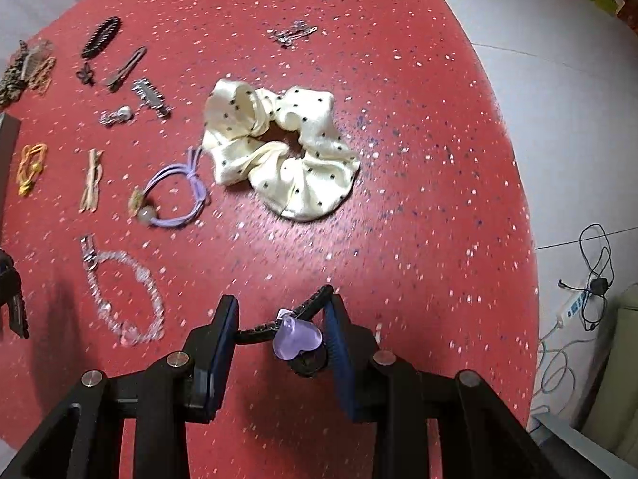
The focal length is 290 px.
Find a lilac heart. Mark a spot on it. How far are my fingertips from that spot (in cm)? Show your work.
Where the fingertips would meet: at (281, 311), depth ≈ 12.9 cm
Lilac heart: at (298, 336), depth ≈ 9.8 cm
Forward = object depth − fingertip depth = 9.8 − 12.9 = -3.1 cm
Right of the fingertips ≈ 0.6 cm
Down from the fingertips ≈ 0.0 cm
Distance = √(forward² + right² + down²) = √((-3.1)² + 0.6² + 0.0²) = 3.2 cm
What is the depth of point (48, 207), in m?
0.227
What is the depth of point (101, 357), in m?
0.193
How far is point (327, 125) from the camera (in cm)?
15.4
